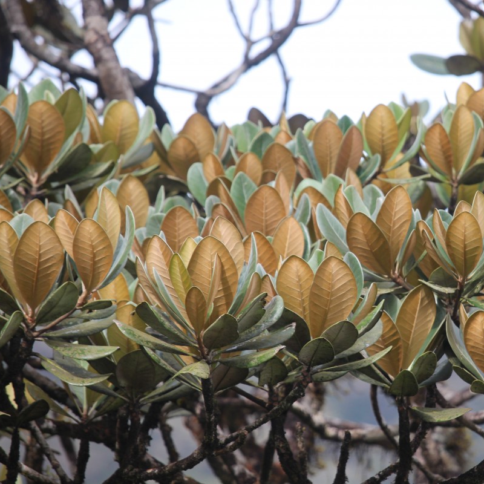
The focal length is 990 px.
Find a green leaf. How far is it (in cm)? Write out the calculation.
Location: (149, 340)
Edges: (115, 323), (192, 356)
Size in pixels = √((192 - 115)² + (356 - 323)²) = 84 px
Real size ≈ 9.1 cm
Distance = focal length · real size / size in pixels = 990 · 9.1 / 84 = 107.2 cm
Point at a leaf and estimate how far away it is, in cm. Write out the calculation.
Location: (37, 263)
Edges: (32, 310), (42, 222)
Size in pixels = √((42 - 32)² + (310 - 222)²) = 89 px
Real size ≈ 10.0 cm
Distance = focal length · real size / size in pixels = 990 · 10.0 / 89 = 111.2 cm
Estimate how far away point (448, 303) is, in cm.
127.3
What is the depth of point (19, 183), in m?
1.516
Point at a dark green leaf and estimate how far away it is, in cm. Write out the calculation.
Location: (438, 414)
Edges: (410, 408), (469, 410)
Size in pixels = √((469 - 410)² + (410 - 408)²) = 59 px
Real size ≈ 6.9 cm
Distance = focal length · real size / size in pixels = 990 · 6.9 / 59 = 115.8 cm
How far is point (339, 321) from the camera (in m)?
1.099
